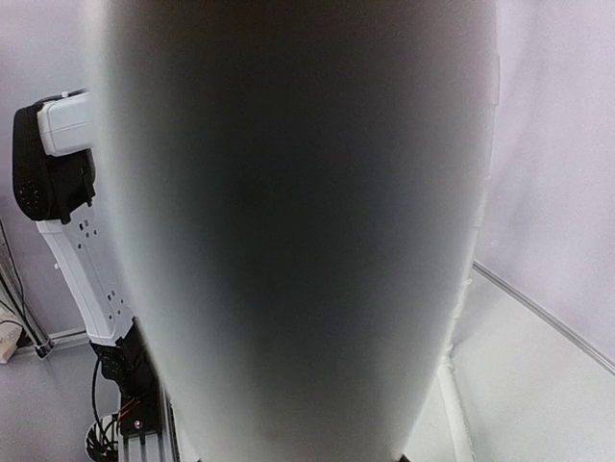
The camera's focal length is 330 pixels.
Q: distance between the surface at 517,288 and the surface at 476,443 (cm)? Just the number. 42.0
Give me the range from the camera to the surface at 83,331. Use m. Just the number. 0.619
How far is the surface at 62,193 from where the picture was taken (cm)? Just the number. 29.5
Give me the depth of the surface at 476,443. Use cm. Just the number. 35.6
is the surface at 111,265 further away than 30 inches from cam no
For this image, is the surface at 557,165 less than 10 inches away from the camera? no
